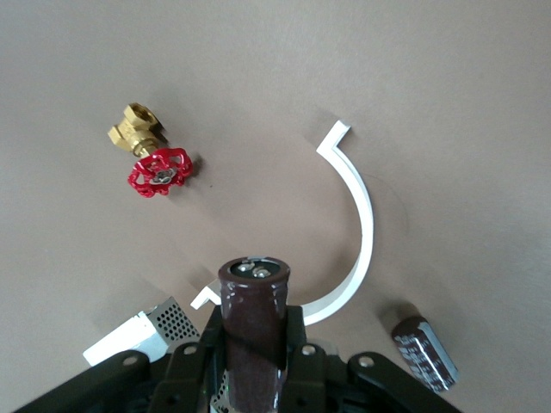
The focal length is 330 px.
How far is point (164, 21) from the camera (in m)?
0.27
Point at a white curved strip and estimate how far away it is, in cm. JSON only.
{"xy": [367, 233], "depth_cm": 23.5}
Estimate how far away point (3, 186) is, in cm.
35.6
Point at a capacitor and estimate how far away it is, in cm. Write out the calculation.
Position in the image: (254, 330)
Edges: (226, 335), (285, 335)
Size in the image = 285 - 226 = 59 px
True size ≈ 2.4 cm
Depth = focal length · true size / size in the image = 330 · 2.4 / 59 = 13.4 cm
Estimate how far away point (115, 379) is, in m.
0.10
